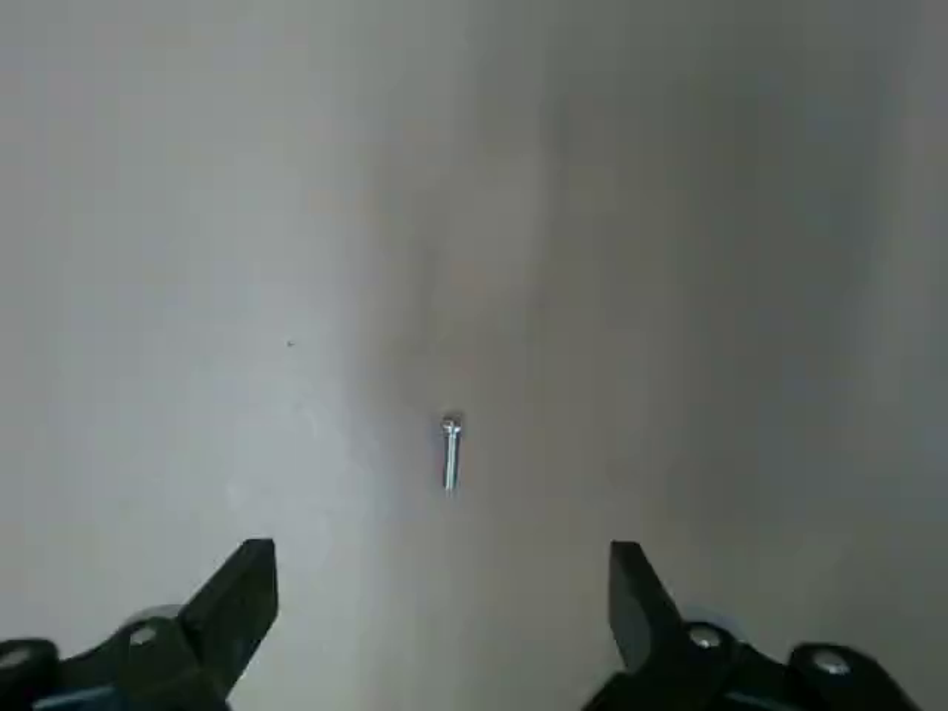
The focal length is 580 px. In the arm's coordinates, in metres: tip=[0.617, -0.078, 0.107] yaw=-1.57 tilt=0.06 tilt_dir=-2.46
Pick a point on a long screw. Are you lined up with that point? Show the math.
Long screw: pixel (449, 452)
Going straight down, the gripper lands at: (454, 434)
Error right in the image ~ -0.002 m
Error up in the image ~ -0.009 m
Image right, in the arm's axes = (cos(yaw), sin(yaw)) = (cos(-1.57), sin(-1.57)) = (0.001, -1.000)
Image up, in the arm's axes = (-sin(yaw), cos(yaw)) = (1.000, 0.001)
Move = error right * image right + error up * image up = -0.002 * (0.001, -1.000) + (-0.009) * (1.000, 0.001) = (-0.009, 0.002) m
Target = tip + move = (0.617, -0.078) + (-0.009, 0.002) = (0.608, -0.076) m
Distance to move = sqrt((-0.009)**2 + 0.002**2) = 0.009 m
Lined up (within 0.02 m)? 0.009 < 0.02, so yes
